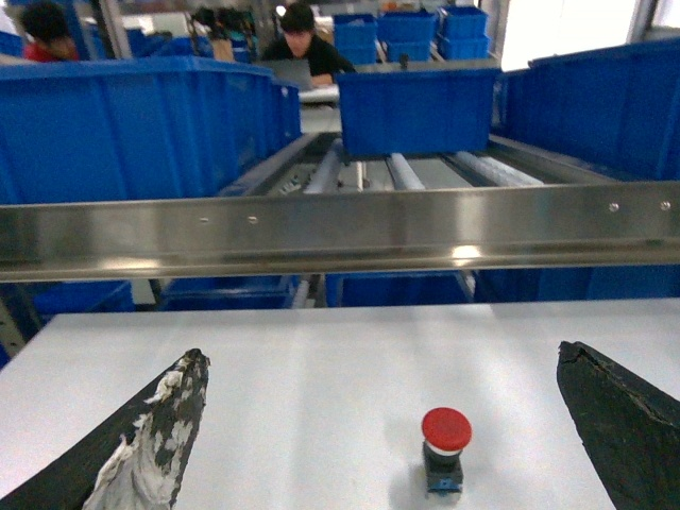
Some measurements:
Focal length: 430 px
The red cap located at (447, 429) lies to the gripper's right.
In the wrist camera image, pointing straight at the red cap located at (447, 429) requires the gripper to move down.
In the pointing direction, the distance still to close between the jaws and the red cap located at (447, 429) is 14.0 centimetres.
